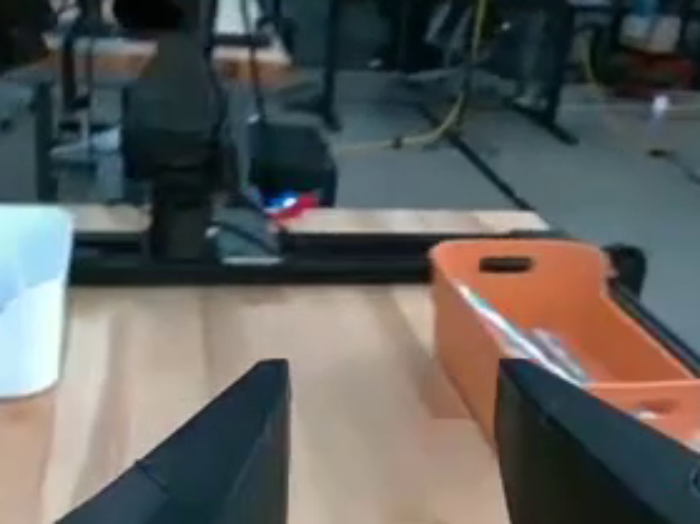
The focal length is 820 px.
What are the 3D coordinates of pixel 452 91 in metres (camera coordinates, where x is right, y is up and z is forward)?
(0.590, 0.981, 4.709)

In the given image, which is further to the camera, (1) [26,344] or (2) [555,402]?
(1) [26,344]

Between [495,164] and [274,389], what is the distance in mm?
4081

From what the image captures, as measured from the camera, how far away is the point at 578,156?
4286 mm

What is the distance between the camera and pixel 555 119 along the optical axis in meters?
4.787

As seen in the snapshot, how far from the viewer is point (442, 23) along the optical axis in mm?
4484

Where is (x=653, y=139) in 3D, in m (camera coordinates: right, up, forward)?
(1.780, 0.722, 4.816)

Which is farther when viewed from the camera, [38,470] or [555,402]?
[38,470]

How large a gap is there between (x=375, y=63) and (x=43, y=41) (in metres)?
4.477

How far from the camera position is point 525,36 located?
186.32 inches

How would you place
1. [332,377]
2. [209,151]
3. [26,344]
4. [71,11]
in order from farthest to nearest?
[209,151] → [332,377] → [26,344] → [71,11]

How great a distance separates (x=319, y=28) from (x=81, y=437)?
4.076m

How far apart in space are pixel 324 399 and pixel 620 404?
0.194 meters

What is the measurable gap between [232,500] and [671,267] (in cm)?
324.6

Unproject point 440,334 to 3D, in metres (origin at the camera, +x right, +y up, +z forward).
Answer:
(0.065, -0.053, 0.597)

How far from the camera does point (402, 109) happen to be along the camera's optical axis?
4.729 metres

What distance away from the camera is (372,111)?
4.636 m

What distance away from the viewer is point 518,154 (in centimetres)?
423.4

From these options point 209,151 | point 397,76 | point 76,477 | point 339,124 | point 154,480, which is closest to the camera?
point 154,480

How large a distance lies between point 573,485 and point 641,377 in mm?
520

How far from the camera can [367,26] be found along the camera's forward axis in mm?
4535

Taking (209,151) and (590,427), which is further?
(209,151)

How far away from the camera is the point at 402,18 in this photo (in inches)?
177.99
